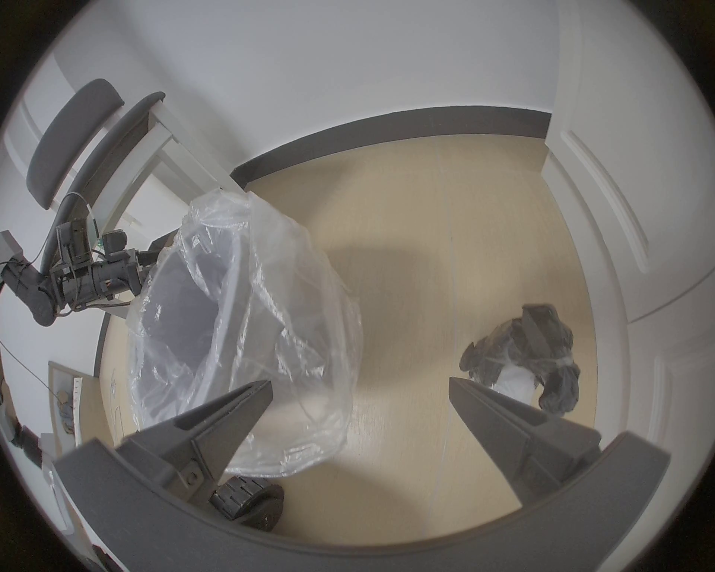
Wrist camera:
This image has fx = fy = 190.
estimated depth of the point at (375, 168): 49.4 centimetres
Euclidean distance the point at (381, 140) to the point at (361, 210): 32.4 centimetres
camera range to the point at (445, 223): 35.6 centimetres
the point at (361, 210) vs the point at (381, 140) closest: The point at (361, 210)
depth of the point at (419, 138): 50.3 centimetres
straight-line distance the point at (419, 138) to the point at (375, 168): 19.9 centimetres
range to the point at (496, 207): 33.1 centimetres
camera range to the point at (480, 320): 26.7 centimetres
